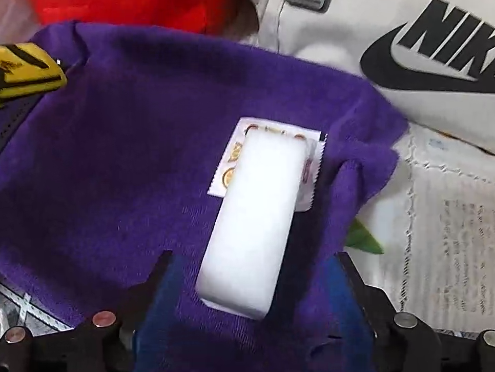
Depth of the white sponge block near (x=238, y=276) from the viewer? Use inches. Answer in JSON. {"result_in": 4.5}
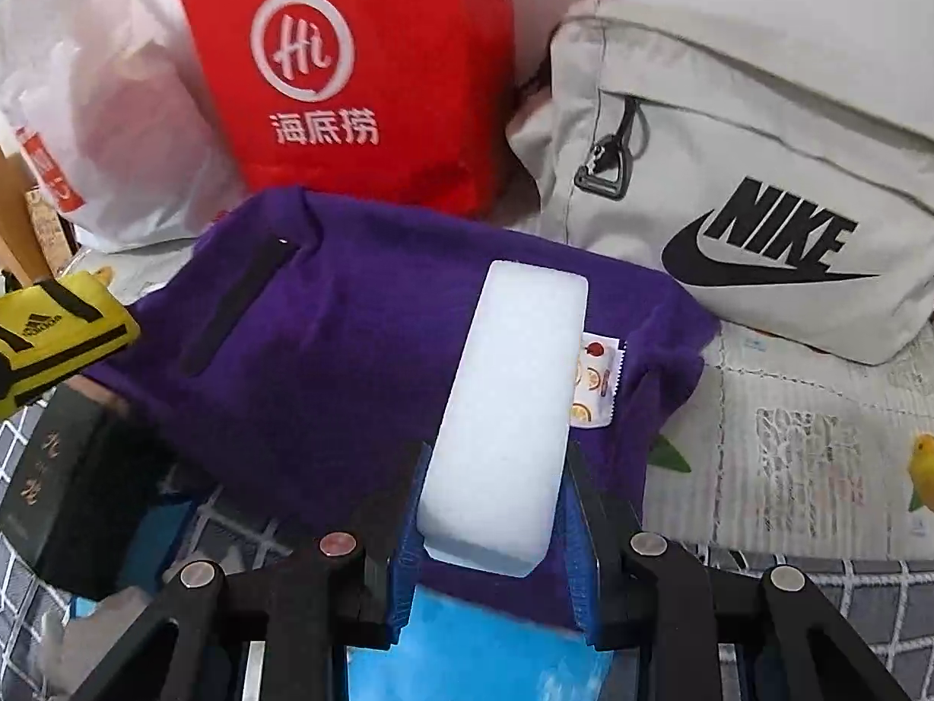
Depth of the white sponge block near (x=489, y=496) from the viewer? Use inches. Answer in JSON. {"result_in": 3.8}
